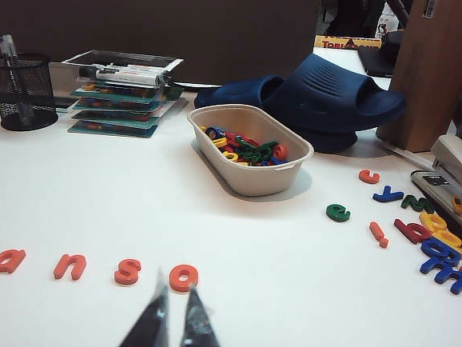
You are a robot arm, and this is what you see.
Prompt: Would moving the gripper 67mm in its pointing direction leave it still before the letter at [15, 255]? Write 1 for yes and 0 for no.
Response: 1

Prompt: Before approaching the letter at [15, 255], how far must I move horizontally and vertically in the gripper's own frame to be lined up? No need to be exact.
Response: 0.16m to the left, 0.16m down

